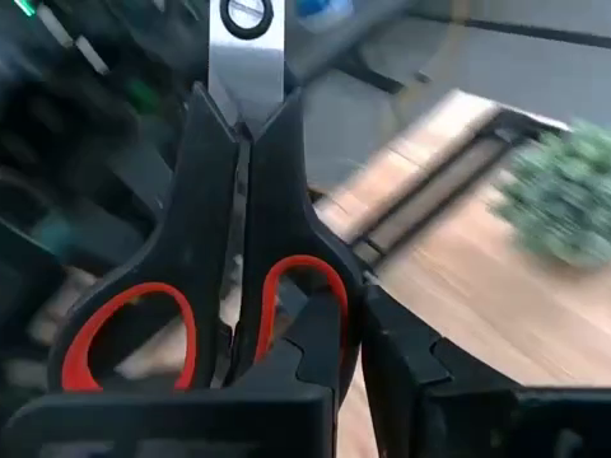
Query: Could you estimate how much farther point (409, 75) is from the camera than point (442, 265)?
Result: 6.0 ft
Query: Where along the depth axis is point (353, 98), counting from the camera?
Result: 8.2 ft
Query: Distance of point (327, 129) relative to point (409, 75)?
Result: 1.8 ft
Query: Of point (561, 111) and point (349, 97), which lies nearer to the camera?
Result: point (561, 111)
